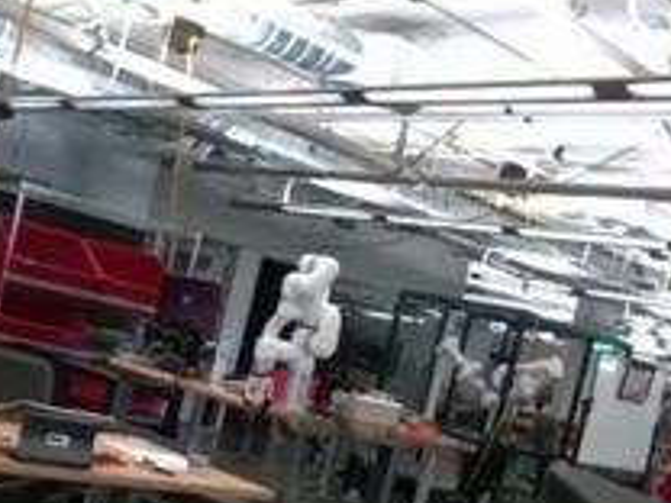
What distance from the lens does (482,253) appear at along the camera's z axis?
575.3 cm

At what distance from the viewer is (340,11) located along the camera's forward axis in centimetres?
529.2

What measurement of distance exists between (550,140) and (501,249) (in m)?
0.601

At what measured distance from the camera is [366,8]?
5.233m

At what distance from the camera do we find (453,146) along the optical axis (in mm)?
5653

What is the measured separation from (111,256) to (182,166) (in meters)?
0.654

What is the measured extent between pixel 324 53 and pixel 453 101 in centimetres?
66.5

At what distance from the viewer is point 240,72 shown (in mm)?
5522

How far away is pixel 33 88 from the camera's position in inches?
207.20

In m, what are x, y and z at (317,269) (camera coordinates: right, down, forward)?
(-0.076, 0.067, 3.860)

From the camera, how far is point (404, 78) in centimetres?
553.1

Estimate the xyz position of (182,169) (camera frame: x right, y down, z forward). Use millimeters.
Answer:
(-810, -430, 5482)

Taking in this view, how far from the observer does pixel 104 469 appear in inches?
108.76

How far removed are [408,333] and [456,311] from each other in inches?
10.62

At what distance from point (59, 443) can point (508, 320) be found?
3312 mm

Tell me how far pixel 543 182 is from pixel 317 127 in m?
1.153

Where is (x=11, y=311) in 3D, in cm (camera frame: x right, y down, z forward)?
(-154.6, 27.9, 482.5)

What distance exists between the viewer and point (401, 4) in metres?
5.153
